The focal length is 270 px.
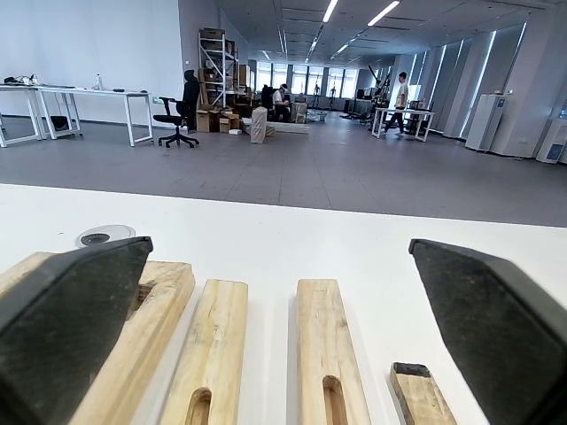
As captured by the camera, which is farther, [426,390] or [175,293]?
[175,293]

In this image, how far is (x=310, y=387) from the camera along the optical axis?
14.7 cm

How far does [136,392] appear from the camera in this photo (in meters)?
0.147

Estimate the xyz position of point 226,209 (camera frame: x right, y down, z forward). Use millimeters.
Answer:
(-86, -28, 412)

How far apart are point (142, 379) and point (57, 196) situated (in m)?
0.383

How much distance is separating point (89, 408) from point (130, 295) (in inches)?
3.49

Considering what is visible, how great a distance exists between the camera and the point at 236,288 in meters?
0.212

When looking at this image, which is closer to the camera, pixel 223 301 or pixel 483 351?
pixel 483 351

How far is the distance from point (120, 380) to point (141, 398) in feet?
0.072

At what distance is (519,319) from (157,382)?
0.179 m

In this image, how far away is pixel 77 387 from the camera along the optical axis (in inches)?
2.29

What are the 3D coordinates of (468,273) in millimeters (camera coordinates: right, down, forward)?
(46, 11, 67)

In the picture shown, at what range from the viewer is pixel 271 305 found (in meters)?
0.227

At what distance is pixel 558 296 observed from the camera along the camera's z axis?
0.895ft

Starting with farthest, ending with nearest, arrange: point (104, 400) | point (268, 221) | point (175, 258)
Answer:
point (268, 221) > point (175, 258) > point (104, 400)

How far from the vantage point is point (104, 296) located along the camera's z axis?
7.0 centimetres

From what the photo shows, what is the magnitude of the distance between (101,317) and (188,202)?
37.3 centimetres

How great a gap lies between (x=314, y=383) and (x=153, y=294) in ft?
0.413

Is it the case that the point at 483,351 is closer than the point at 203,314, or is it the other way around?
the point at 483,351

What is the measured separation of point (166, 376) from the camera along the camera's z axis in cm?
16.5

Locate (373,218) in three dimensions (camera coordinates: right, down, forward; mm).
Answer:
(145, -15, 429)

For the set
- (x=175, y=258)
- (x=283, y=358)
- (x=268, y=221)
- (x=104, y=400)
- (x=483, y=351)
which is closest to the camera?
(x=483, y=351)

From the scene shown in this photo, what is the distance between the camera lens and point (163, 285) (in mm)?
203
